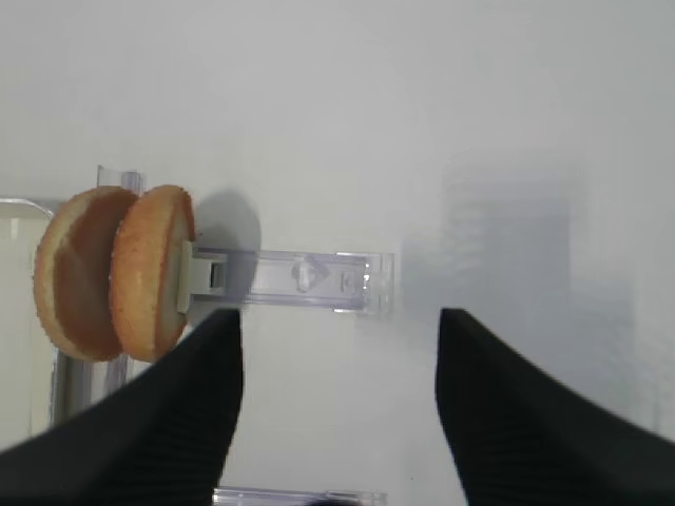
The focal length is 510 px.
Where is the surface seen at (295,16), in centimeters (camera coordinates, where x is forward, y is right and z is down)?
(33.8, -2.9, -14.4)

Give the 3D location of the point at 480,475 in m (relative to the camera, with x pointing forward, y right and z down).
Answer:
(0.093, 0.025, 0.043)

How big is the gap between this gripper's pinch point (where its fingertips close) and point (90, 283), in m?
0.177

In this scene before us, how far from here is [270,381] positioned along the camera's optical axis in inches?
12.88

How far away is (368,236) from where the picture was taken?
326 mm

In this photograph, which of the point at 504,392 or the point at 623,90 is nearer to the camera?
the point at 504,392

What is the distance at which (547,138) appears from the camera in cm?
32.2

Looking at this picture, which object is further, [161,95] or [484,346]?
[161,95]

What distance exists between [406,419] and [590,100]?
0.747 feet

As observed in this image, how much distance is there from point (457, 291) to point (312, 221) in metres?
0.101

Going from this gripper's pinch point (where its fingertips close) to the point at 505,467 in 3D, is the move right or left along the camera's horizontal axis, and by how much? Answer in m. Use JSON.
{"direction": "right", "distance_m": 0.026}

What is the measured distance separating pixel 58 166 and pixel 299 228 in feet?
0.541

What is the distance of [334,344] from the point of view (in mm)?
325

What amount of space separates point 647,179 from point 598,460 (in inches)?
12.04

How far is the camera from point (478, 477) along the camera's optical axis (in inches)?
3.70

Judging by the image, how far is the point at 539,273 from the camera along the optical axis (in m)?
0.319

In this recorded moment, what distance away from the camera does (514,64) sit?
0.325m

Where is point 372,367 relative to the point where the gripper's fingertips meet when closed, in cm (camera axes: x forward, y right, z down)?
(20.1, 2.1, 5.7)

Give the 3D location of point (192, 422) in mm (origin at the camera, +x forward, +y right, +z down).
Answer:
(85, -24, 30)

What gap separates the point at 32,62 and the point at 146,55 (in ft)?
0.254

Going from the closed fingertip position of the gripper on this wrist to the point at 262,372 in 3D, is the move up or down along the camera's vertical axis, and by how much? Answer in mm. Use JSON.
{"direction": "down", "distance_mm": 61}

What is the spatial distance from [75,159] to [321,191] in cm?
16.4

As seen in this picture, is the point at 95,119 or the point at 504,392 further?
the point at 95,119

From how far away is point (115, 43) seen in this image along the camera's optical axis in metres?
0.344

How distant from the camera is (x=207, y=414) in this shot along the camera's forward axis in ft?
0.307
